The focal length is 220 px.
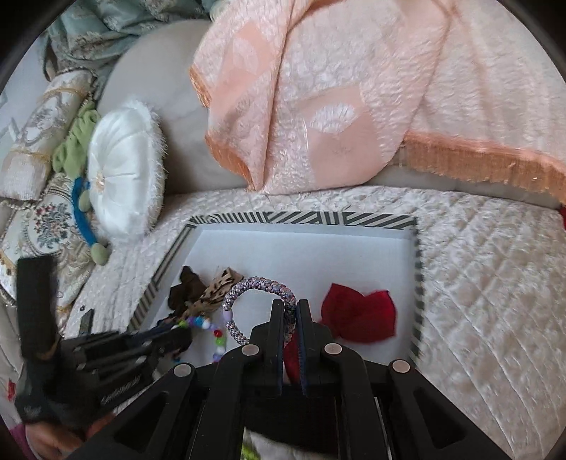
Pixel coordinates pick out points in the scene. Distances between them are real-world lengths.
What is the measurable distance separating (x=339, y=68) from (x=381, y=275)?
249 mm

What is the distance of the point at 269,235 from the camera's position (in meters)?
0.296

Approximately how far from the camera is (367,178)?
11.02 inches

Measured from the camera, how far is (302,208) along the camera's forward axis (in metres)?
0.318

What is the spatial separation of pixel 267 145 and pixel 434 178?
253 millimetres

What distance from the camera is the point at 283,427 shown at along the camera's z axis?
120mm

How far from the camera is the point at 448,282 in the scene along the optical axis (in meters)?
0.176

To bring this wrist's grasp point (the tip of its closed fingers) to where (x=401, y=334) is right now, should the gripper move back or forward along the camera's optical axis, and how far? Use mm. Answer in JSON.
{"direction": "forward", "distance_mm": 35}

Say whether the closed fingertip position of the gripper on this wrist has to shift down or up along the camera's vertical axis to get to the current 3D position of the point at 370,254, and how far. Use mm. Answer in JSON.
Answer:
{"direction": "up", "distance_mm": 33}

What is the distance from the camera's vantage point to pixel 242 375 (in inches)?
2.67

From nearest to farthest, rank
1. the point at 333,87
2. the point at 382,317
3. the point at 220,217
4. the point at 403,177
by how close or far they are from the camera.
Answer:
the point at 382,317
the point at 333,87
the point at 403,177
the point at 220,217

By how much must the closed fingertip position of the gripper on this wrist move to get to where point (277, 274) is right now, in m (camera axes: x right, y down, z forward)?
(-0.010, -0.010, 0.123)

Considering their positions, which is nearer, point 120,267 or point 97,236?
point 120,267

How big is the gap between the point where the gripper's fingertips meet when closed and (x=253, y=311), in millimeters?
112

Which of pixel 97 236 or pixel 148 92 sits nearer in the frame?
pixel 148 92

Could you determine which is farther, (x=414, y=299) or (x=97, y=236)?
(x=97, y=236)

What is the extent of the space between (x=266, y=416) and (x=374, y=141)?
0.979 ft

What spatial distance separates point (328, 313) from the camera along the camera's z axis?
188 mm

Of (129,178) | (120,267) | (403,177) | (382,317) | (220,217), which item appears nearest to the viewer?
(382,317)

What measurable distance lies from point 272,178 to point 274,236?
11.9cm

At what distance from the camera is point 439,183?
239 millimetres

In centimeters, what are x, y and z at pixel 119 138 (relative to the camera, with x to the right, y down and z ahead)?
(-36.3, -24.7, 32.9)

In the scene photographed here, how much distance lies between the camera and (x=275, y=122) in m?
0.284

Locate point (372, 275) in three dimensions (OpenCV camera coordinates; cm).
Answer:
(9.0, 2.5, 21.1)

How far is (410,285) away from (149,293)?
33.1 cm

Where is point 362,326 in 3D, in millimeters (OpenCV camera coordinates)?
(62, 60, 159)

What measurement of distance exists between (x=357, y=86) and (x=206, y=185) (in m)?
0.420
